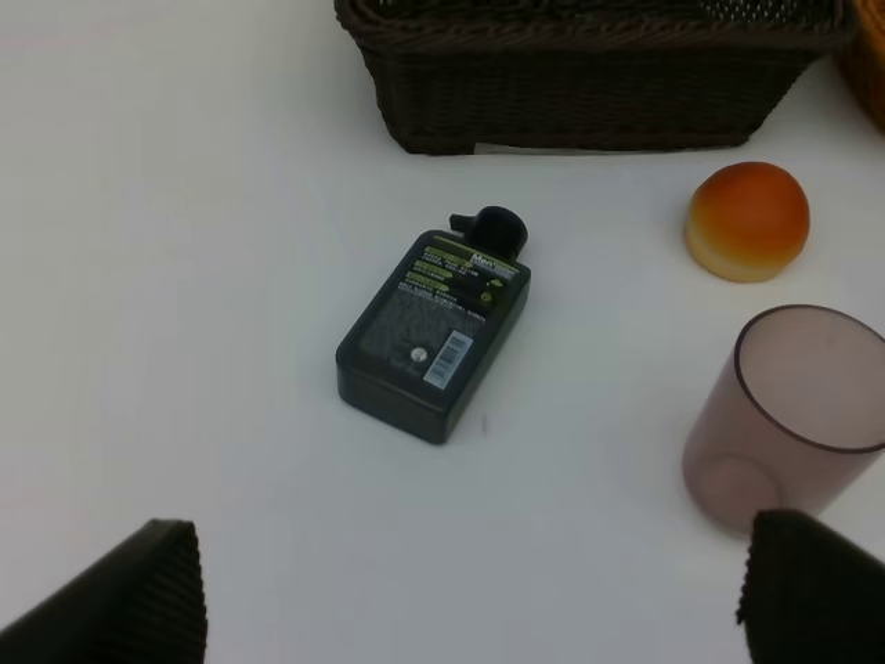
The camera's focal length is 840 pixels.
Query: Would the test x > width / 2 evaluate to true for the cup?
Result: yes
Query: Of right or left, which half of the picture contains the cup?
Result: right
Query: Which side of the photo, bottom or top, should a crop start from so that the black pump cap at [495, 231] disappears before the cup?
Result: top
